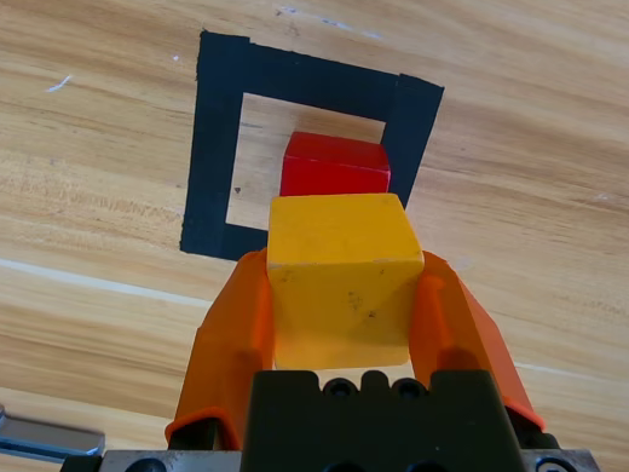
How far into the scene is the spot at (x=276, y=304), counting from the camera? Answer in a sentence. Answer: Its depth is about 13.1cm.
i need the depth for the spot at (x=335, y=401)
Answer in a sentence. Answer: The depth is 7.7cm.
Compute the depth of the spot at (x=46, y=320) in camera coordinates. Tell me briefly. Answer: Roughly 26.0cm.
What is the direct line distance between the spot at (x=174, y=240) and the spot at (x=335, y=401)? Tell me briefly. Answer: Around 17.6cm, point to point.
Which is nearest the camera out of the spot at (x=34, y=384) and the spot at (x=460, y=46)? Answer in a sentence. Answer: The spot at (x=460, y=46) sits closer.
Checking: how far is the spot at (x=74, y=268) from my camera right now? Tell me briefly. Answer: Roughly 24.5cm.
